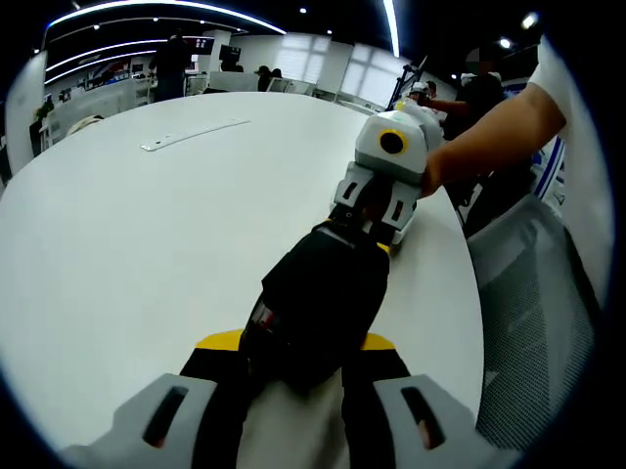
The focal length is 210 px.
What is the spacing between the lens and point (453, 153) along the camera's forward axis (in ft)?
0.746

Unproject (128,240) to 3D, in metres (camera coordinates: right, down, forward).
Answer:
(-0.165, 0.002, 0.141)

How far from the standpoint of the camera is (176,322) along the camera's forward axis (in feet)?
0.369

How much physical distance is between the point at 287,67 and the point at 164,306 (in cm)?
670.8

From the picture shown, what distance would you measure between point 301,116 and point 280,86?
3.799 meters

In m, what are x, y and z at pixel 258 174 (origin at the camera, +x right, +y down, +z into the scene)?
(-0.064, -0.089, 0.272)

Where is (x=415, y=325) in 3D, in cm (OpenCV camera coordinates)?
(10.2, 8.1, 15.8)

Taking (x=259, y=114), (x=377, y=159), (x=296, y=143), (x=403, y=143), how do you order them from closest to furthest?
1. (x=403, y=143)
2. (x=377, y=159)
3. (x=296, y=143)
4. (x=259, y=114)

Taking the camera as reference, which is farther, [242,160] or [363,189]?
[242,160]

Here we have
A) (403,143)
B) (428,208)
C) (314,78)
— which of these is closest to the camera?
(403,143)

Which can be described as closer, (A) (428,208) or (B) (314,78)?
(A) (428,208)

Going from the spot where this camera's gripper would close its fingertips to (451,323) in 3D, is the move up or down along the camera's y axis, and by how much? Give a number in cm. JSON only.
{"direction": "down", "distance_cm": 3.4}

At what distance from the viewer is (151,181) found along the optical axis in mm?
208

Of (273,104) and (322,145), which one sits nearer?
(322,145)

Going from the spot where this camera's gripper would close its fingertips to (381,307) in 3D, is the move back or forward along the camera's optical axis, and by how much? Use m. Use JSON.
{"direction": "forward", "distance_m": 0.050}

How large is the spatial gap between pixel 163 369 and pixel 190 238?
115mm

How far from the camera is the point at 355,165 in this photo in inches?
8.54

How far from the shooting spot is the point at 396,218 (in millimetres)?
185

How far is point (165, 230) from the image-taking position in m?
0.164

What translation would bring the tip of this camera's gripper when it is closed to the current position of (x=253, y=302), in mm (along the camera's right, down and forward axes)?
(-41, -12, 27)

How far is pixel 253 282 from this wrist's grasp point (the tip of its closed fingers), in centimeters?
6.2

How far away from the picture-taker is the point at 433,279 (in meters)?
0.209

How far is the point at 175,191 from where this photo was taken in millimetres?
206

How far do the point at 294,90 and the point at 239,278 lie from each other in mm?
5821

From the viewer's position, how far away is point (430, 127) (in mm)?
158

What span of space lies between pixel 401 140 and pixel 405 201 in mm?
63

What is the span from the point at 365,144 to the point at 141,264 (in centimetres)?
23.3
